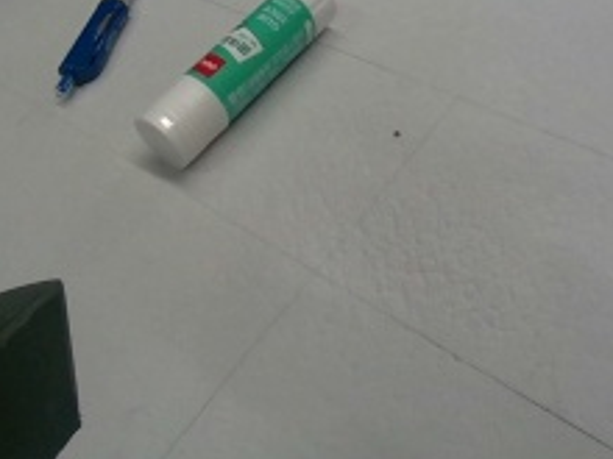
1. Need to know if the glue stick seen at (x=238, y=48) is further from the camera than the pen seen at (x=107, y=12).
No.
2. How far back from the lens is the point at (x=564, y=396)? Use a full sentence.
The point at (x=564, y=396) is at a depth of 6.7 in.
3. Q: distance between the pen seen at (x=107, y=12) and the point at (x=288, y=212)? Use a full sentence.
A string stretched from the pen seen at (x=107, y=12) to the point at (x=288, y=212) would measure 5.8 in.
4. The point at (x=257, y=210): less than 6 in from camera?
No.
5. Tell me the distance from the viewpoint to the point at (x=288, y=212). Use a full sentence.
The point at (x=288, y=212) sits 8.7 in from the camera.
6. The point at (x=338, y=257) or the point at (x=204, y=171): which one is nearer the camera? Use a full sentence.
Looking at the point at (x=338, y=257) and the point at (x=204, y=171), what sits nearer the lens is the point at (x=338, y=257).
7. How far is the glue stick seen at (x=238, y=48) located from the point at (x=564, y=396)? Use a full sentence.
The vector from the glue stick seen at (x=238, y=48) to the point at (x=564, y=396) has a length of 6.6 in.
8. At what distance from the camera does the point at (x=558, y=34) appear? Use a full sentence.
The point at (x=558, y=34) lies at roughly 9.7 in from the camera.
